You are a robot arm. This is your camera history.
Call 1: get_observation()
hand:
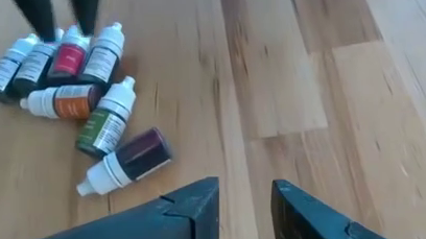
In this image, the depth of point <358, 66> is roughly 18.7 cm.
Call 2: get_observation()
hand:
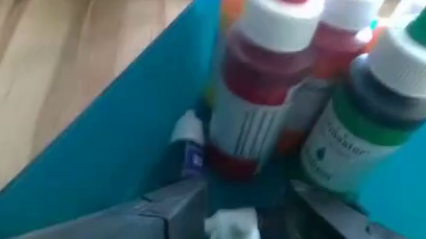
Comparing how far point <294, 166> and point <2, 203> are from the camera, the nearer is point <2, 203>.
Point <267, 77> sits 12.7 cm from the camera.
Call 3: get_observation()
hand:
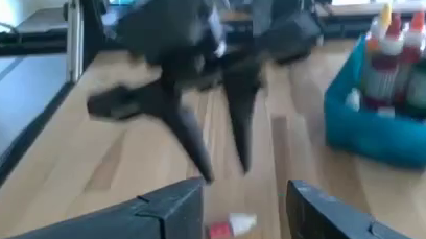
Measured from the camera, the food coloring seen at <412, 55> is 39.3 cm away.
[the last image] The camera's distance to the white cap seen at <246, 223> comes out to 32.0 cm.
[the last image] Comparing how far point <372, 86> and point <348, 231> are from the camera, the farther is point <372, 86>.
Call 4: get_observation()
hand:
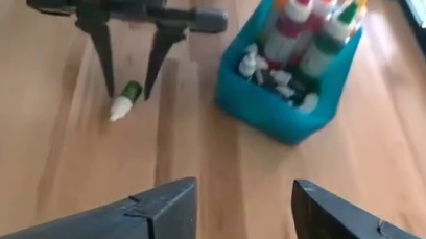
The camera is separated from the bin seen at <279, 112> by 33.9 cm.
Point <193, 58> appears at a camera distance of 42.3 cm.
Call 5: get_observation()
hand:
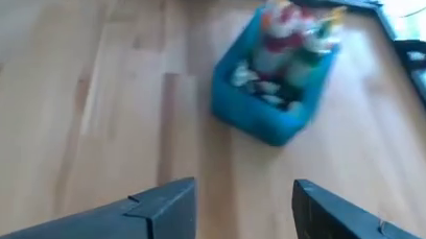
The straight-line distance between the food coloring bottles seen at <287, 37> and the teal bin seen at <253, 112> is 11.5 cm.
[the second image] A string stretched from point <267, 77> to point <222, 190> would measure 7.1 cm.
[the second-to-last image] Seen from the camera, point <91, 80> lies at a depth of 37.1 cm.
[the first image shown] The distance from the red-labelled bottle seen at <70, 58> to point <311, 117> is 14.2 cm.
